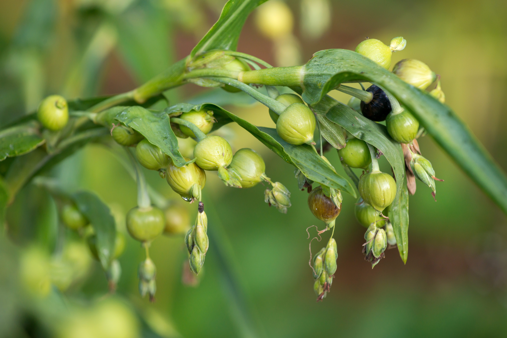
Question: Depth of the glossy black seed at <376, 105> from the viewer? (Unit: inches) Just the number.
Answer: 4.5

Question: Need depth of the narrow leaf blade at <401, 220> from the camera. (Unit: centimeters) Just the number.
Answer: 11.5

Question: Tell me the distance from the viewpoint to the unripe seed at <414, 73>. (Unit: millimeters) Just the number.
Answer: 114

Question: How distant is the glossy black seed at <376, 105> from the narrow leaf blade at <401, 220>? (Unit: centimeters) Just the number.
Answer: 2.7

